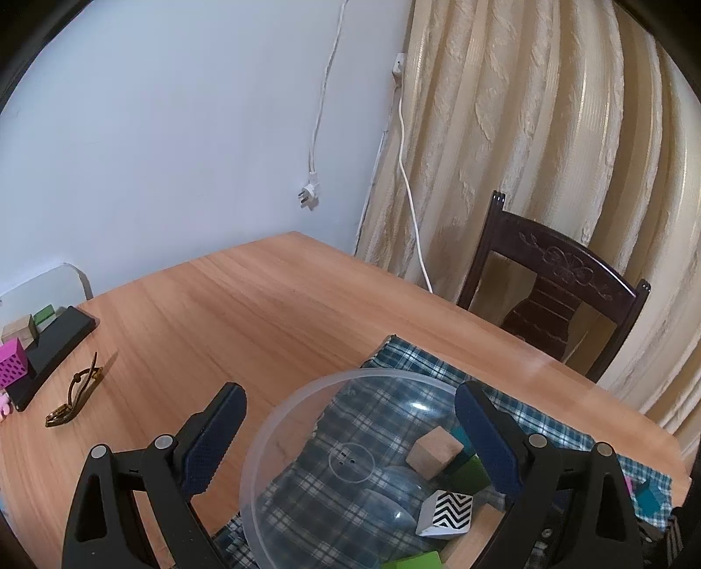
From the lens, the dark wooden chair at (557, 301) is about 16.2 inches away.
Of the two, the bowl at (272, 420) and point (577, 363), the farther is point (577, 363).
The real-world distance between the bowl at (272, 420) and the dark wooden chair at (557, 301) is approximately 20.4 inches.
